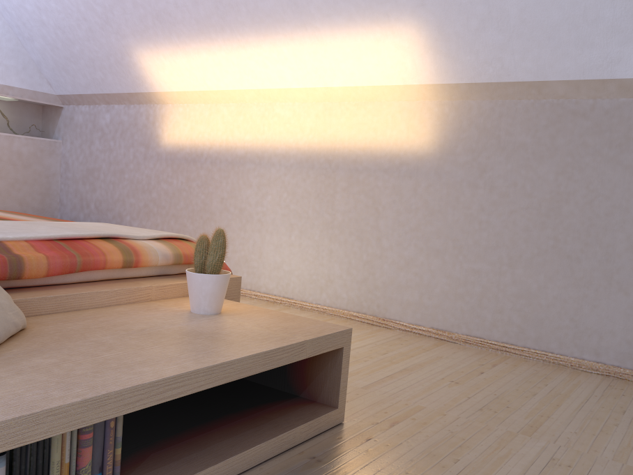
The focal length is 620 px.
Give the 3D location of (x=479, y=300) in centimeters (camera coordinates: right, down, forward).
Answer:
(83, 32, 312)

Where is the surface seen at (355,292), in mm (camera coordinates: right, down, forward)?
(225, 315, 3532)

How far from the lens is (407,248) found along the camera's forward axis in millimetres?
3346

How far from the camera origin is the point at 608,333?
9.17 ft

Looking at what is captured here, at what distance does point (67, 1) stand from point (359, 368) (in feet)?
10.4

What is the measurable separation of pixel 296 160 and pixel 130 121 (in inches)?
61.8

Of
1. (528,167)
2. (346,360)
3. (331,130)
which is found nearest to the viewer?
(346,360)

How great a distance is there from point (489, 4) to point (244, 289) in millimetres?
2219

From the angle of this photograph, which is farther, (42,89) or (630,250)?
(42,89)

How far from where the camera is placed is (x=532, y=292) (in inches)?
117

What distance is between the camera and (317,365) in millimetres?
1949

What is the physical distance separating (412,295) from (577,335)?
2.78 feet

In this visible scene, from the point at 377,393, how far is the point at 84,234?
3.87ft

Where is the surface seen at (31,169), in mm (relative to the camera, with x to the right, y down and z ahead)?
(-2249, -538, 4870)

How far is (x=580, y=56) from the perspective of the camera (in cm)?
271

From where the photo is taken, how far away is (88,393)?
116 centimetres

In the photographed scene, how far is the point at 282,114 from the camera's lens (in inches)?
150

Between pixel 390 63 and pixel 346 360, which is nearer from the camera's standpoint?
pixel 346 360

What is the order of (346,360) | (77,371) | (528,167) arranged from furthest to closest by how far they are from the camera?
(528,167)
(346,360)
(77,371)

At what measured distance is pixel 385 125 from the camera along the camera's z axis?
3.41 metres

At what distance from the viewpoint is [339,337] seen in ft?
6.12

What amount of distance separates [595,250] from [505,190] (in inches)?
19.8

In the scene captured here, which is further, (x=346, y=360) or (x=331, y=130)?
(x=331, y=130)
